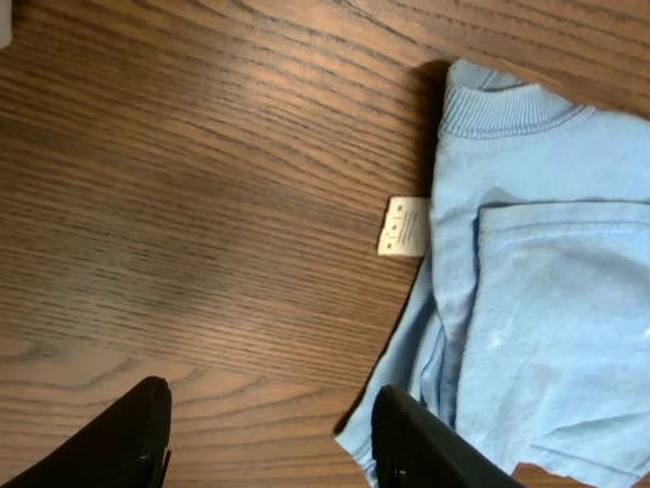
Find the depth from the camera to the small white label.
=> Approx. 19.2 centimeters.
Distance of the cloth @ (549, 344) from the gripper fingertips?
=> Approx. 16.7 centimeters.
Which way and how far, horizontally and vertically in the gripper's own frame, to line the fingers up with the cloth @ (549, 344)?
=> 12.7 centimeters right and 5.8 centimeters down.
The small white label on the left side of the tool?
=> No.
